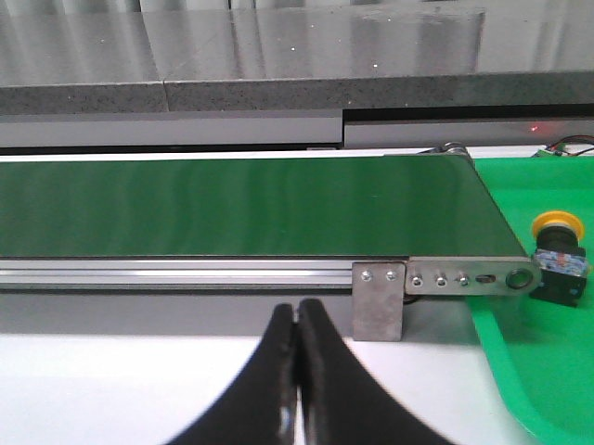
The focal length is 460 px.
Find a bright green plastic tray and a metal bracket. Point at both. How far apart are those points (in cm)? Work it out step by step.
Bright green plastic tray: at (536, 342), depth ≈ 31.1 cm
Metal bracket: at (378, 282), depth ≈ 29.5 cm
Gap across the image ≈ 11.8 cm
Depth gap = 31.1 - 29.5 = 1.6 cm
Total distance = √(gap across the image² + depth gap²) = √(11.8² + 1.6²) = 11.9 cm
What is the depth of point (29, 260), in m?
0.307
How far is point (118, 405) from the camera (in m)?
0.288
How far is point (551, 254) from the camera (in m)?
0.346
